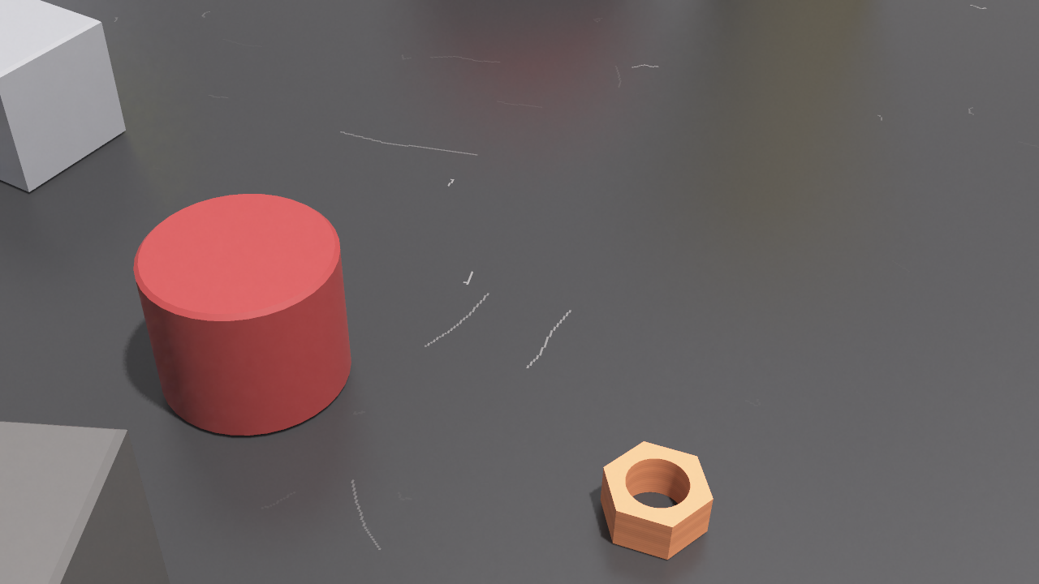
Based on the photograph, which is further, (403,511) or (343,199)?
(343,199)

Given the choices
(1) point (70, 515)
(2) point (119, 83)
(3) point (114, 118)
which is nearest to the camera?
(1) point (70, 515)

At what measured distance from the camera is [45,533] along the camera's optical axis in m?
0.125

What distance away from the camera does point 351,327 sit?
23.8 cm

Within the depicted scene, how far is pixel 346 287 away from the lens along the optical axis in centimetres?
24.7

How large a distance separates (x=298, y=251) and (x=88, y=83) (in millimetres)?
95

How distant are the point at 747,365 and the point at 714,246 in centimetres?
3.7

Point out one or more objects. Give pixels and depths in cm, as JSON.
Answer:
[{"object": "nut", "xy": [663, 479], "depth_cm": 20.4}]

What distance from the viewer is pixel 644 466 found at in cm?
20.2

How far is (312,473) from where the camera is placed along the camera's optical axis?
20.9 cm

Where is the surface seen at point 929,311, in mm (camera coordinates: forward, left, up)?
(245, -83, -4)

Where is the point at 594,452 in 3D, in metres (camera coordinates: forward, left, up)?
(0.214, -0.013, -0.028)

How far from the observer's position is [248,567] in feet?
0.635

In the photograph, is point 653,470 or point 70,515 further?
point 653,470

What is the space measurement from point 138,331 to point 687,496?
0.367 ft

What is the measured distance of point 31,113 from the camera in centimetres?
26.2

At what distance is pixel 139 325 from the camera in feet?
0.778
